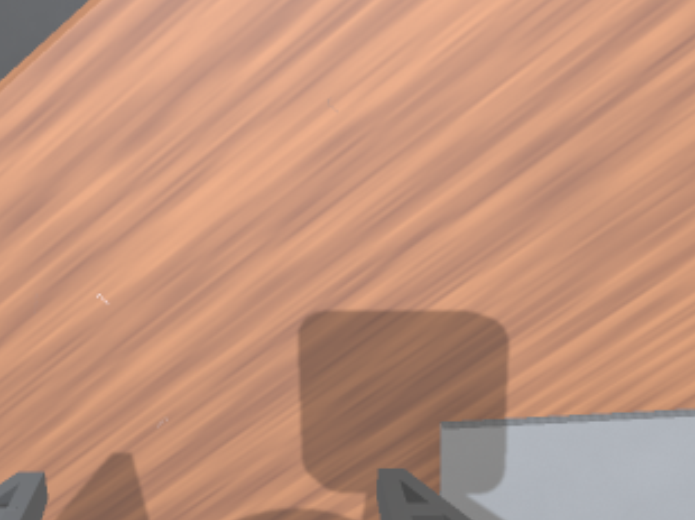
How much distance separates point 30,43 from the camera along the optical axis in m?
0.886

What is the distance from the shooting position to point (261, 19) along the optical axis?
0.199 meters

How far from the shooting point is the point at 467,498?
0.779 feet

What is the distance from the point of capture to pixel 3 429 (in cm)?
22.6

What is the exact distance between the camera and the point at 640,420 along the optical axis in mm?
233

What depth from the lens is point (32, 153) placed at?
20.4 cm

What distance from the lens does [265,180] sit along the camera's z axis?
0.210 meters

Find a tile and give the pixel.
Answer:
(644, 518)

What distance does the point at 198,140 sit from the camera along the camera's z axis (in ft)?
0.677
